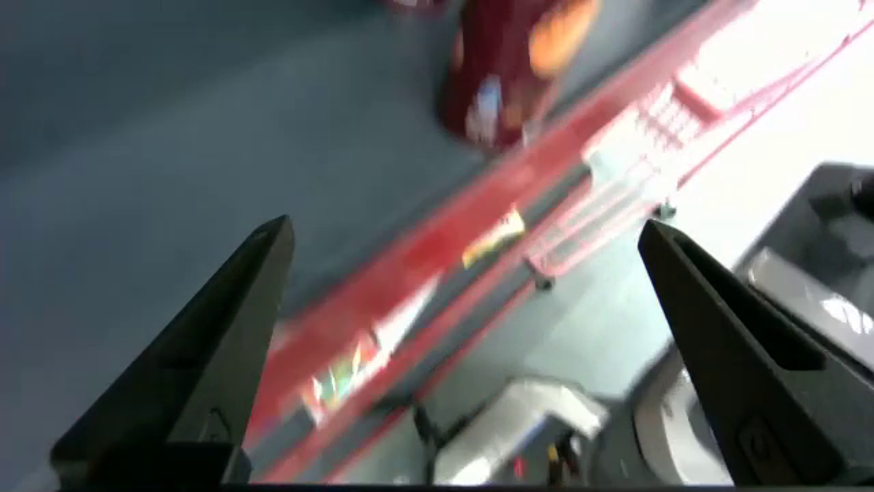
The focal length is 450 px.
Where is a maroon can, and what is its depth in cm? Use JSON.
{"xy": [520, 38], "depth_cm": 20.1}
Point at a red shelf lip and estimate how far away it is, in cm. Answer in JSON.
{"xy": [424, 253], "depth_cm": 24.5}
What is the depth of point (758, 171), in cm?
172.1
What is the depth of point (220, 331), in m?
0.086
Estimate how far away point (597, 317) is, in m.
1.305
